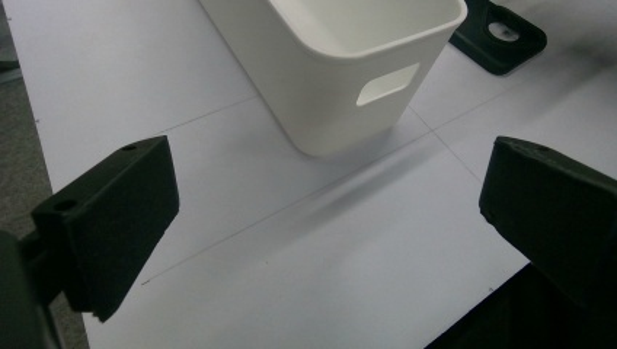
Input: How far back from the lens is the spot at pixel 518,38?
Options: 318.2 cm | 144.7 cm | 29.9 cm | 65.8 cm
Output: 29.9 cm
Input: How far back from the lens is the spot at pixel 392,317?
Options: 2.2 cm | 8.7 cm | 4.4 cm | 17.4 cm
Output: 17.4 cm
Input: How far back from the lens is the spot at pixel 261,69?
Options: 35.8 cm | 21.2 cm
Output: 21.2 cm
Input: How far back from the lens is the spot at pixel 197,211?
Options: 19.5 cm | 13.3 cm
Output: 19.5 cm
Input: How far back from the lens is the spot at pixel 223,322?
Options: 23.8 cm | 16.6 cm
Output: 16.6 cm
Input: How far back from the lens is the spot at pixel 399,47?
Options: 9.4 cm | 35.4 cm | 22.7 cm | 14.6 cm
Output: 14.6 cm
